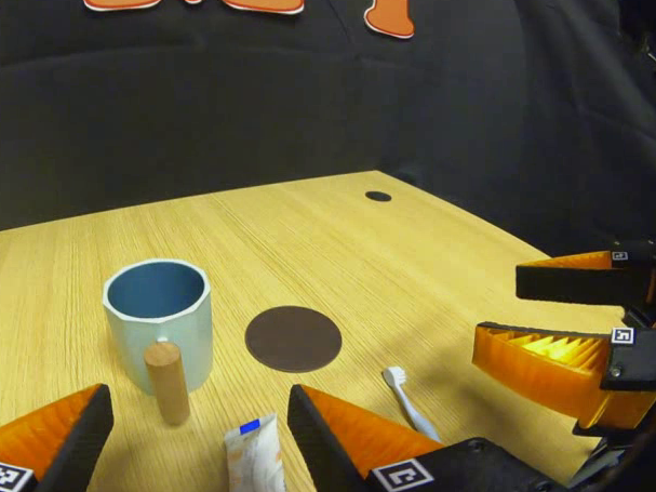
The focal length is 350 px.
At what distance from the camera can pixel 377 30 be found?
1.965 feet

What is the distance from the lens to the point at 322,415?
0.12m

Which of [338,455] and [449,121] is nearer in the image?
[338,455]

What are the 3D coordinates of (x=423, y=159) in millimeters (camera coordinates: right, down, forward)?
(225, -208, 738)

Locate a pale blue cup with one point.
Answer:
(160, 316)

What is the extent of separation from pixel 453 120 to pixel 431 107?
56 millimetres

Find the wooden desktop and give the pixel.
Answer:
(18, 332)

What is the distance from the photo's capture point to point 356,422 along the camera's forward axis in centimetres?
11.8

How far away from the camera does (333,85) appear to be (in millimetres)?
645

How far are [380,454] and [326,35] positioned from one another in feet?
2.45

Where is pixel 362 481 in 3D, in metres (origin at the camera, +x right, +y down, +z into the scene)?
(0.019, 0.077, 0.082)

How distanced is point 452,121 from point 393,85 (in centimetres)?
14.9

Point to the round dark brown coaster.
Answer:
(293, 338)

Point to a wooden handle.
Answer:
(168, 380)

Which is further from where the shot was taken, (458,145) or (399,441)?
(458,145)

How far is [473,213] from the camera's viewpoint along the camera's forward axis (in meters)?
0.78

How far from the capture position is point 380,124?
0.71 meters

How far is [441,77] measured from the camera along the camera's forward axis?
632mm

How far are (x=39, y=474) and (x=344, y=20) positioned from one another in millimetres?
826

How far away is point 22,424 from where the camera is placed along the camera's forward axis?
6.9 cm
